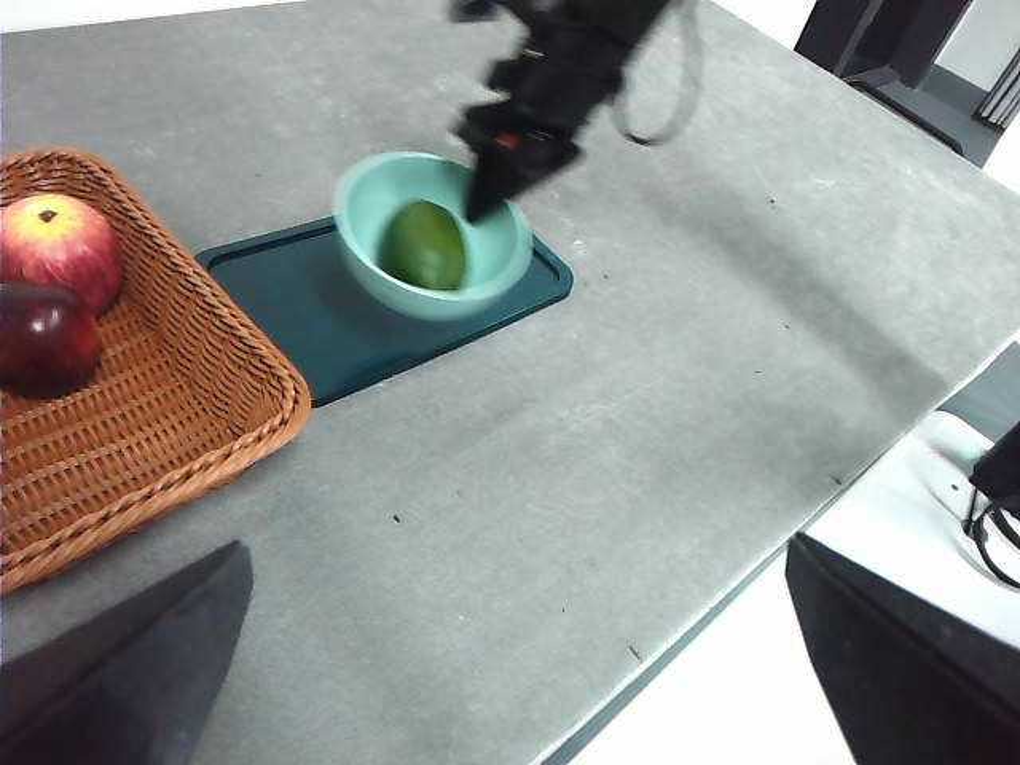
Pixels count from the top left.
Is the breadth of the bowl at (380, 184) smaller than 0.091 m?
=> no
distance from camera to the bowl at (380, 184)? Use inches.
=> It's about 20.4 in away.
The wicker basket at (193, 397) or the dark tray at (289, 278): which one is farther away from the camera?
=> The more distant is the dark tray.
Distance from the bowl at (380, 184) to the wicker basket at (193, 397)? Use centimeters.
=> Around 19.5 cm, point to point.
